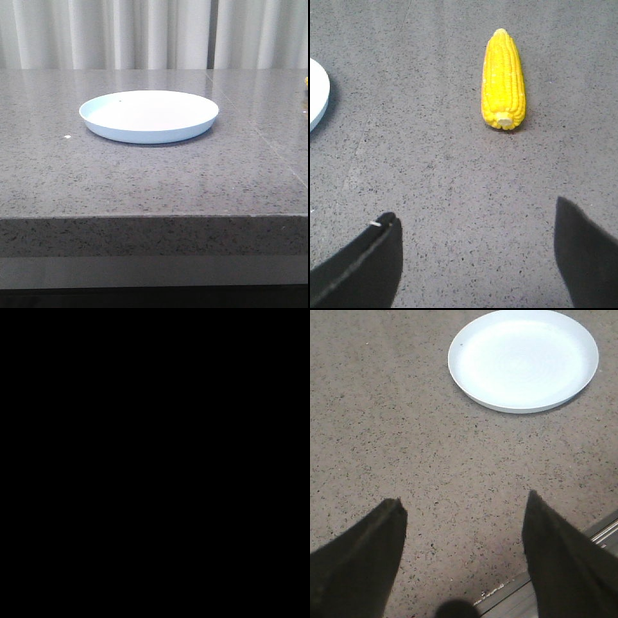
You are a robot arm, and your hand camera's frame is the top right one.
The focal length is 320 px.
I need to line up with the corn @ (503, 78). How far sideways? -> Right: 29 millimetres.
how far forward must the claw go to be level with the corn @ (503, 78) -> 274 millimetres.
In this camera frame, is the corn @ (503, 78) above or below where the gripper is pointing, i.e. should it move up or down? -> Up.
